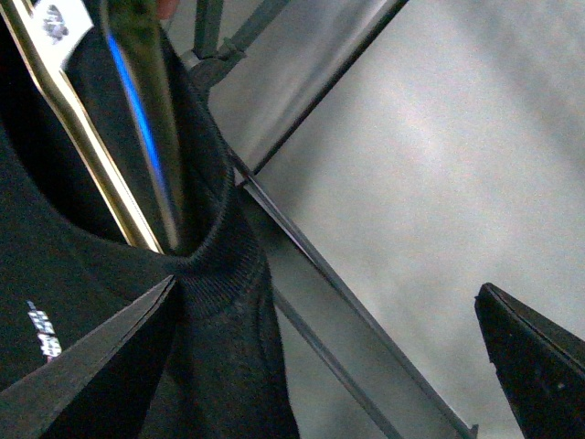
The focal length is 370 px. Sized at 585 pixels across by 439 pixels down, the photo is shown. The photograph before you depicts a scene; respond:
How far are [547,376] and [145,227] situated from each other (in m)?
0.101

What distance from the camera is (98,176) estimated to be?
0.104 meters

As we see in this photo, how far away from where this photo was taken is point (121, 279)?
4.27 inches

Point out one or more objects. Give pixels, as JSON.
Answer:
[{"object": "small shiny clothes hanger", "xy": [138, 119]}, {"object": "rack leg", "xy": [372, 323]}]

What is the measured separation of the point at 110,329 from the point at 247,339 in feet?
0.104

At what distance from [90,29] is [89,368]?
0.083 m

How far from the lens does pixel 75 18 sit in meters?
0.096

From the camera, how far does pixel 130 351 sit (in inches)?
2.89

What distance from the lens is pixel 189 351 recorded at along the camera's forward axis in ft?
0.328

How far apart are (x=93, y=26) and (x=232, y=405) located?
0.104 m

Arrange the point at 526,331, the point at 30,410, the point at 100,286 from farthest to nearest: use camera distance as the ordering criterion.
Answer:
the point at 100,286 → the point at 526,331 → the point at 30,410

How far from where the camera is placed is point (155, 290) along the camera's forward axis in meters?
0.084

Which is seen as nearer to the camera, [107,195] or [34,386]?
[34,386]

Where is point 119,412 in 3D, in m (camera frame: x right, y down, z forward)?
(-0.035, 0.038, 0.072)

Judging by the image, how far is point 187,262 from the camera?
0.087 metres

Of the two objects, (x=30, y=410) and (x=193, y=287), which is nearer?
(x=30, y=410)

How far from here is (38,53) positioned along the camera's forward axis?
0.345ft

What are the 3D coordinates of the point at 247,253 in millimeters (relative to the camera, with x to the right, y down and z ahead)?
(-12, 7, 94)
